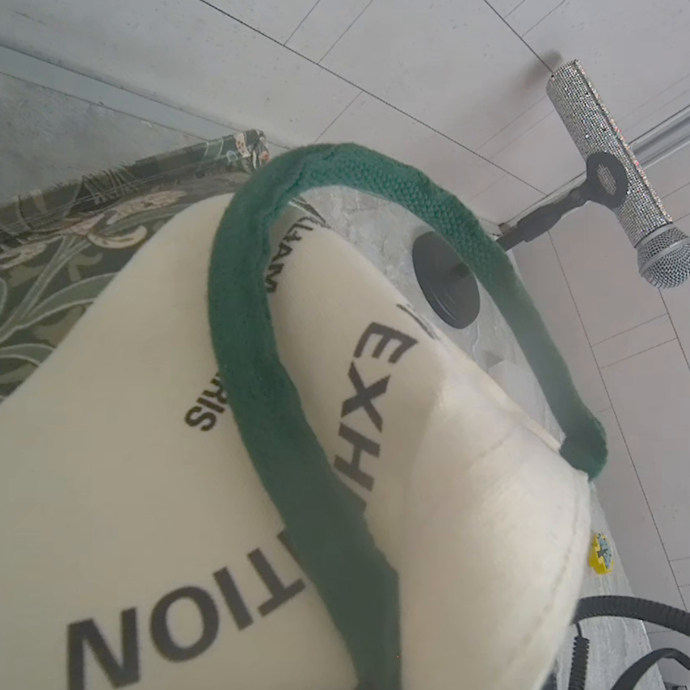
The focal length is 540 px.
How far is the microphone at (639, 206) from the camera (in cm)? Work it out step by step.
True size ≈ 23.8 cm
Edge pixels: (566, 64), (680, 284)
Apparent size = √((680 − 566)² + (284 − 64)²) = 248 px
Depth = focal length × true size / apparent size = 540 × 23.8 / 248 = 51.8 cm
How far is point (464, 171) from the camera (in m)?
0.689
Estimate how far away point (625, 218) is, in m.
0.510
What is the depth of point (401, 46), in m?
0.461
